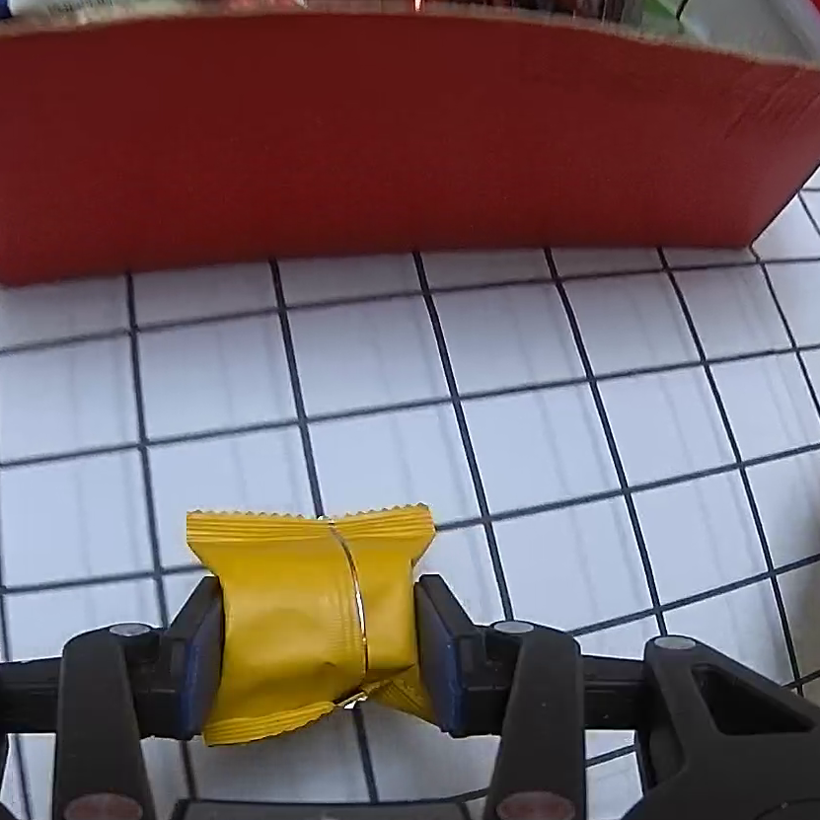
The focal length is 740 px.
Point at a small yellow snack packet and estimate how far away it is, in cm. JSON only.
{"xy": [315, 611], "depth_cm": 13.9}
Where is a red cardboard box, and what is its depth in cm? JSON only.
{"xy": [369, 147], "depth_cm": 18.4}
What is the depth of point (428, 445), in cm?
21.8
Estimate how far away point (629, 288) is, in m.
0.243
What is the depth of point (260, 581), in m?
0.141
